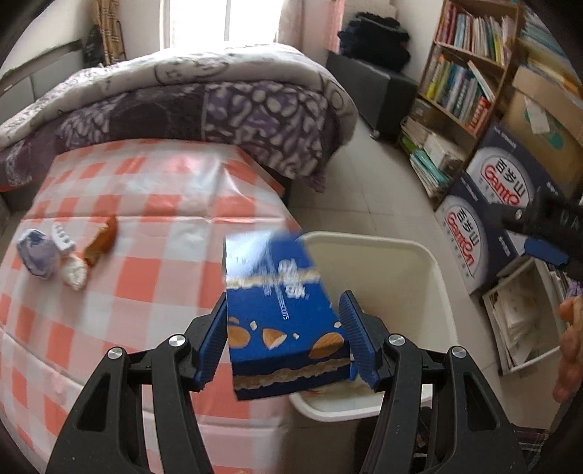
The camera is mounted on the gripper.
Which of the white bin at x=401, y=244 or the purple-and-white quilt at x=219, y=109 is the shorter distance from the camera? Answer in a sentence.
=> Of the white bin at x=401, y=244 and the purple-and-white quilt at x=219, y=109, the camera is closer to the white bin.
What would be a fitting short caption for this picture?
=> Robot gripper holding a snack packet
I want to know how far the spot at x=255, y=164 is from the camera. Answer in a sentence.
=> The spot at x=255, y=164 is at a depth of 46.5 centimeters.
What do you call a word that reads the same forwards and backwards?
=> It is called a palindrome.
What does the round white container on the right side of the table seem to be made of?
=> Plastic
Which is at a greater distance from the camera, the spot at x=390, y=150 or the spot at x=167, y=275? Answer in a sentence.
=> Between the spot at x=390, y=150 and the spot at x=167, y=275, the more distant from the lens is the spot at x=390, y=150.
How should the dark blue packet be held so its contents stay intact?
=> Grip it gently by the edges and avoid squeezing the middle.
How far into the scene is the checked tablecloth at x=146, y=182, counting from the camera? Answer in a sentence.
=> The distance from the camera to the checked tablecloth at x=146, y=182 is 30.8 centimeters.
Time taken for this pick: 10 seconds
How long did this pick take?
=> The pick took 10 seconds.
